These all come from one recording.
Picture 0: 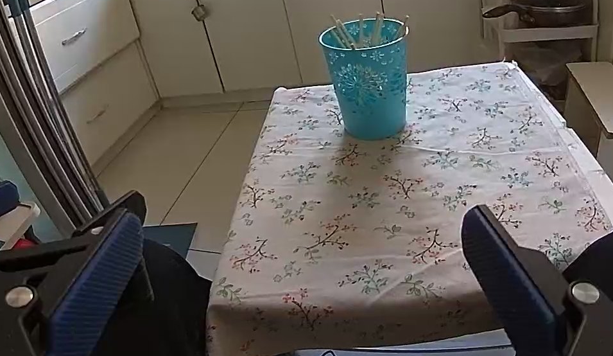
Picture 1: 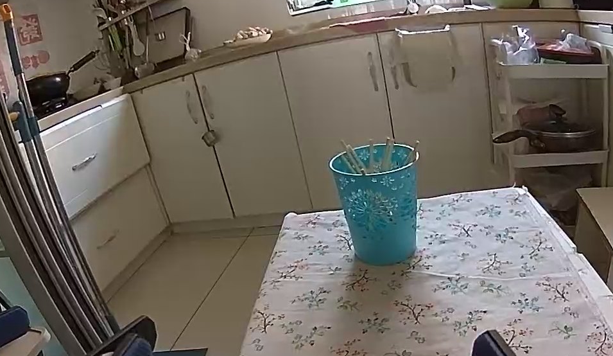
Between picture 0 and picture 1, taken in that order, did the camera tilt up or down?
up
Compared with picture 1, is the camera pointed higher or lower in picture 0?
lower
